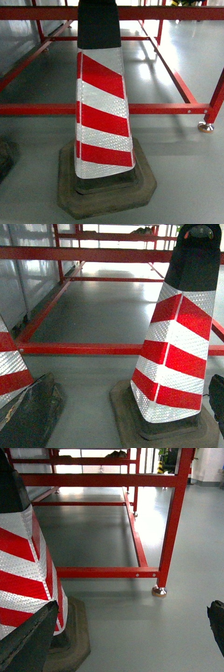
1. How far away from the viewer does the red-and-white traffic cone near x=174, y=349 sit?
I'd estimate 0.497 m.
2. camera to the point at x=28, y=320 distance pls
Approximately 1.340 m.
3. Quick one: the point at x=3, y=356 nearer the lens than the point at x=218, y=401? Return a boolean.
false
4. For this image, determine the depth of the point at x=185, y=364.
Roughly 0.522 m from the viewpoint.
